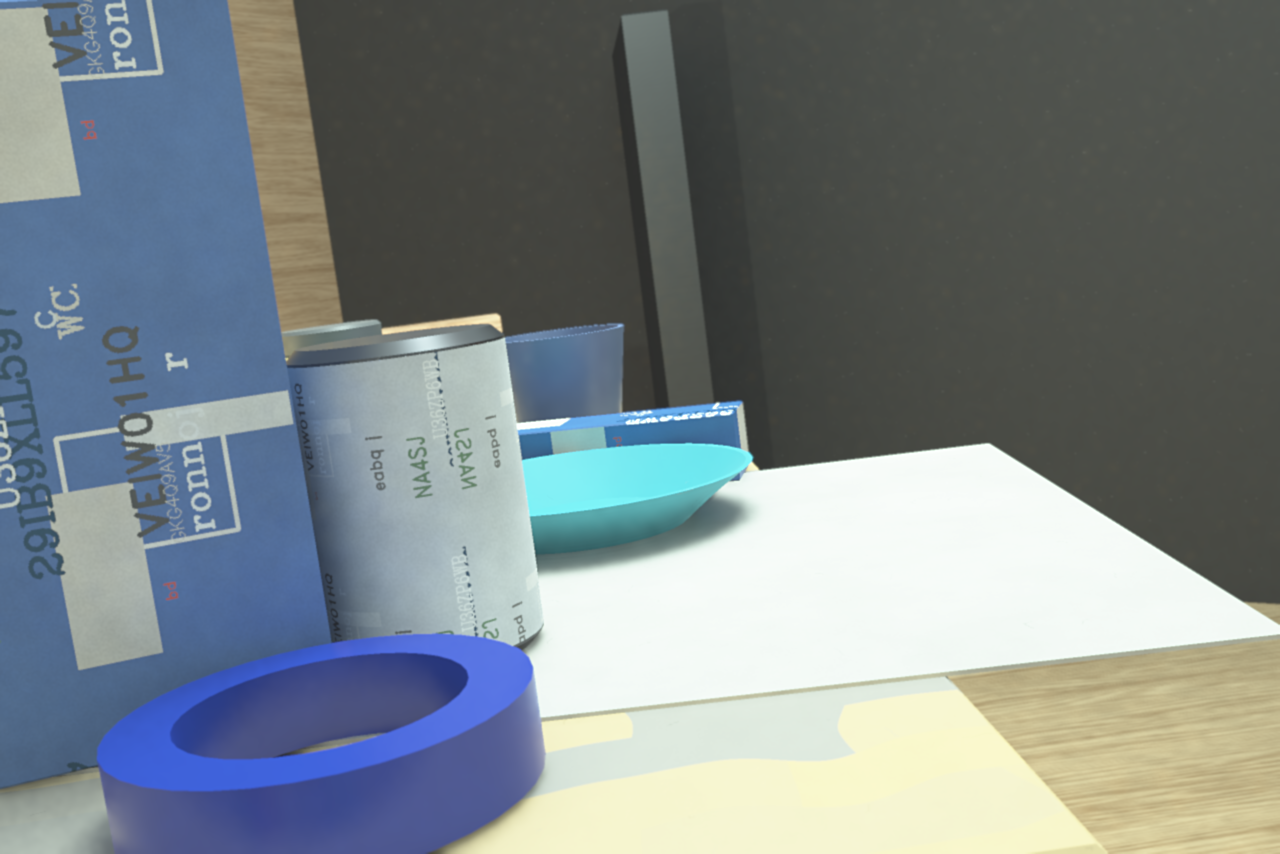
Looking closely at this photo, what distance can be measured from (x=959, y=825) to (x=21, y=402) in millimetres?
273

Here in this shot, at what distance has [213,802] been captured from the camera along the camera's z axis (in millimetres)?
289

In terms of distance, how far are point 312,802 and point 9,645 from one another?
13.7 centimetres

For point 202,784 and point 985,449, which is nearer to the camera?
point 202,784

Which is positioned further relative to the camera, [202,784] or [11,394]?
[11,394]

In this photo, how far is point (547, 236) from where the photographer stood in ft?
12.689

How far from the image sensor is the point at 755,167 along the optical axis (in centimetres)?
342.3

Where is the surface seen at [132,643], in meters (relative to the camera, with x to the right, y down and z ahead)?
(-0.148, 0.063, 0.384)

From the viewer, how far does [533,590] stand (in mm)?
449

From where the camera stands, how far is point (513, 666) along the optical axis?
0.350 meters

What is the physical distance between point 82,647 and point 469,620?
11.5cm

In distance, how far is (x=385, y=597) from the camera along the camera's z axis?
1.380ft

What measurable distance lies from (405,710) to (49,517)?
0.377ft

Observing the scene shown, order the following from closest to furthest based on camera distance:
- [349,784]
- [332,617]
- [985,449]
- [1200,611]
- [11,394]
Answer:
[349,784], [11,394], [1200,611], [332,617], [985,449]

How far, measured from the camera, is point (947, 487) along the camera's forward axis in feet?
2.036

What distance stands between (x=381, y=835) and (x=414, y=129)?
3.990m

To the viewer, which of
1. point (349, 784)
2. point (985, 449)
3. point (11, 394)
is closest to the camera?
point (349, 784)

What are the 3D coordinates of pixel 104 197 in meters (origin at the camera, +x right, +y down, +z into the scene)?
(-0.151, -0.065, 0.372)

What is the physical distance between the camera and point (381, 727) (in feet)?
1.253

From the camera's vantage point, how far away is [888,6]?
3135 mm

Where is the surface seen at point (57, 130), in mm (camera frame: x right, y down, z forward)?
(-162, -83, 366)

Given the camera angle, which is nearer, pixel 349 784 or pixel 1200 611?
pixel 349 784

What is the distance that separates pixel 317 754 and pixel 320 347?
6.69 inches
